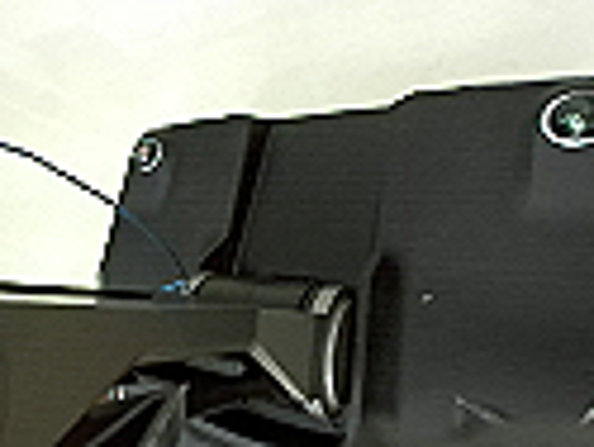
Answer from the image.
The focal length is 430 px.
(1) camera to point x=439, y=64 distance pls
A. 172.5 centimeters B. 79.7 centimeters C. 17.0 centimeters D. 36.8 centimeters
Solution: B
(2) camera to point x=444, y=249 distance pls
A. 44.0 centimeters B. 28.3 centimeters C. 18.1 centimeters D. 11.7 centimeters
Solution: A
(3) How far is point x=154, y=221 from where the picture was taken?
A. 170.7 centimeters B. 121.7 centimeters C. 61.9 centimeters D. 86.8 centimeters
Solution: C
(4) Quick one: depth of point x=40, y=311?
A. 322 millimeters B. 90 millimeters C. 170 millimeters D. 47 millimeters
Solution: C
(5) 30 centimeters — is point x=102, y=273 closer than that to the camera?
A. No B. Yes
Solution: A
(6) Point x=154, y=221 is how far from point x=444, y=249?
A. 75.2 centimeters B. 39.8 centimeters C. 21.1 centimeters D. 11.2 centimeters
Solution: B
